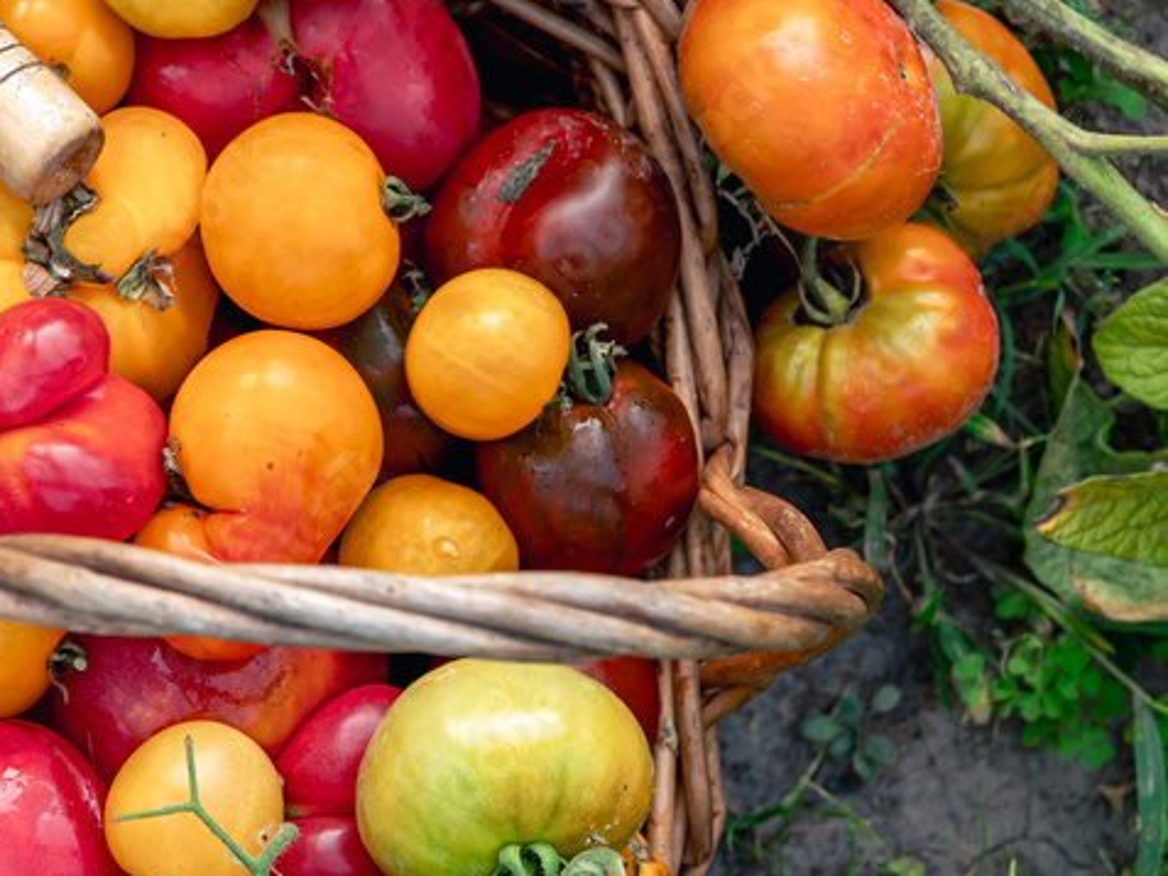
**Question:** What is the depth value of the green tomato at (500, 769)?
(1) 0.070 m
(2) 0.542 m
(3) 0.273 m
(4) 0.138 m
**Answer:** (2) 0.542 m

